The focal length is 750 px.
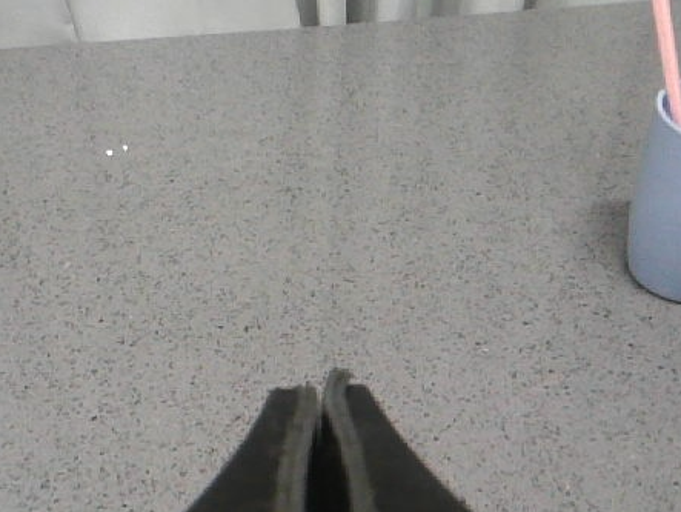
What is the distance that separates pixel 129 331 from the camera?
1.306ft

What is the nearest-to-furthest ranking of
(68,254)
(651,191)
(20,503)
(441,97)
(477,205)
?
1. (20,503)
2. (651,191)
3. (68,254)
4. (477,205)
5. (441,97)

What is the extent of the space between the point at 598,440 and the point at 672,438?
3.4cm

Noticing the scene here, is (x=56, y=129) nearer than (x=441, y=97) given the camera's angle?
Yes

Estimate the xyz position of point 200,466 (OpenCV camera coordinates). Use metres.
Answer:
(-0.063, 0.095, 0.337)

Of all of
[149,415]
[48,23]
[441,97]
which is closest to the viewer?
[149,415]

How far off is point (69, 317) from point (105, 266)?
0.042 meters

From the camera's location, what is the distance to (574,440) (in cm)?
35.2

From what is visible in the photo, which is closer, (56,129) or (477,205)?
(477,205)

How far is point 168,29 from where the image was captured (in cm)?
66.5

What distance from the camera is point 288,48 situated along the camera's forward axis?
2.134ft

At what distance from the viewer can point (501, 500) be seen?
0.328m

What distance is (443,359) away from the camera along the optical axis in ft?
1.271

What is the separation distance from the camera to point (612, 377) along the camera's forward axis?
381mm

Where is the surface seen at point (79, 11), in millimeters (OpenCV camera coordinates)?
(-223, -209, 643)

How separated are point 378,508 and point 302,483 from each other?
1.3 centimetres

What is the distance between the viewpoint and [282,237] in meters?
0.459

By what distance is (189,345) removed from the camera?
1.284 ft

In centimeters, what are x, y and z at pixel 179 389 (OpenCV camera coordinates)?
(-8.0, 6.6, 37.0)

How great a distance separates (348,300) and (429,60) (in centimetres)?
29.7

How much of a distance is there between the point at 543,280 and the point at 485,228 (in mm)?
54

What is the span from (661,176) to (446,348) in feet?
0.445
